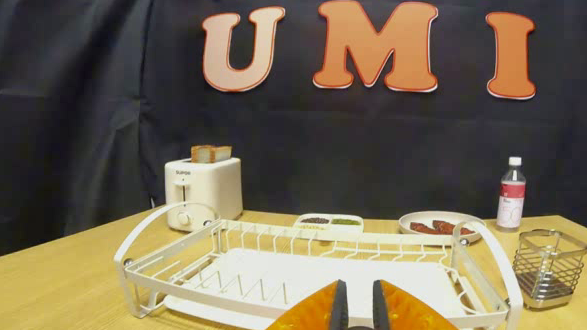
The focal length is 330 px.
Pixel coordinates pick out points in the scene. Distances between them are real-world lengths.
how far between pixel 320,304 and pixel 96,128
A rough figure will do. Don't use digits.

Forty inches

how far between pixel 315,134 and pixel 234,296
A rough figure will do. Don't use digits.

Twenty-four inches

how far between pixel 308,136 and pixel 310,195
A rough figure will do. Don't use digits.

Seven inches

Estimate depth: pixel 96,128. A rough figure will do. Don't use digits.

Thirty-five inches

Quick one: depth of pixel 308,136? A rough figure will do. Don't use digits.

Thirty-five inches

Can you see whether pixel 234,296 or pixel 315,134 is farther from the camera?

Pixel 315,134

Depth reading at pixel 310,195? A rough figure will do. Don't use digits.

Thirty-six inches

